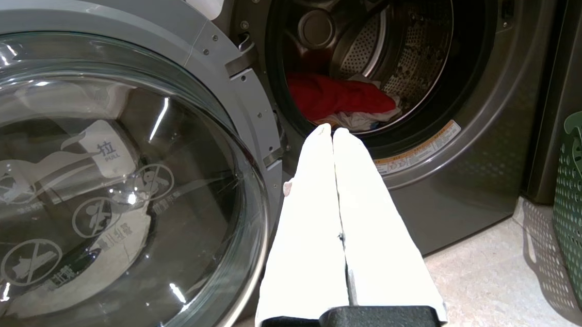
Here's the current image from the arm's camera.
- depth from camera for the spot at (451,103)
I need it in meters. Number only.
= 0.683
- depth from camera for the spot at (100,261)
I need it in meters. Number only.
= 0.421
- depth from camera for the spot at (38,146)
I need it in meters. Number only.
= 0.348
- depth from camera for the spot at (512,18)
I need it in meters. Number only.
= 0.614
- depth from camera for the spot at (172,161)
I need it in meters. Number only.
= 0.431
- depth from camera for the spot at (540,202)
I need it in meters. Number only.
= 0.883
